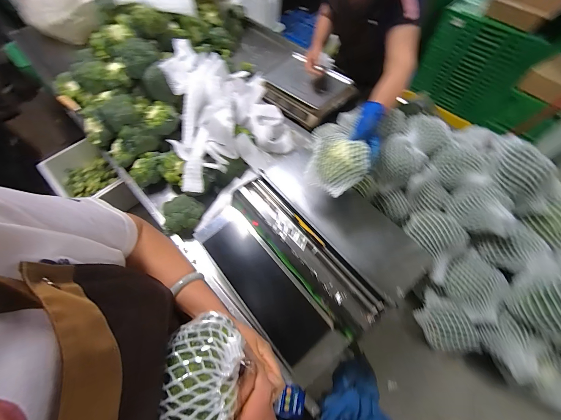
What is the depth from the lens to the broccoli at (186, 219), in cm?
78.8
